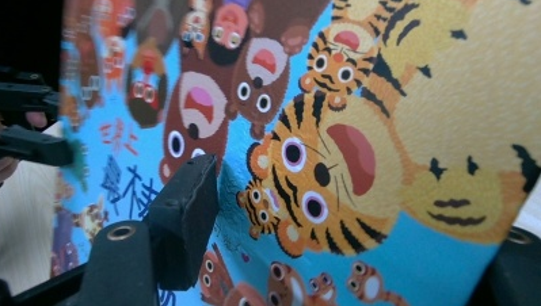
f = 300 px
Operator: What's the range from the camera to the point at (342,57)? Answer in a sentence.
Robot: It's 7.3 centimetres away.
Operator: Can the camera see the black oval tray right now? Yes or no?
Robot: no
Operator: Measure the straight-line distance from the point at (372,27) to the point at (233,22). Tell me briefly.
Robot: Estimated: 4.7 centimetres.
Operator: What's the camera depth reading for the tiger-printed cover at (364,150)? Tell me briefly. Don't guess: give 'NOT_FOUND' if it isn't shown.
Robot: About 7.1 centimetres.
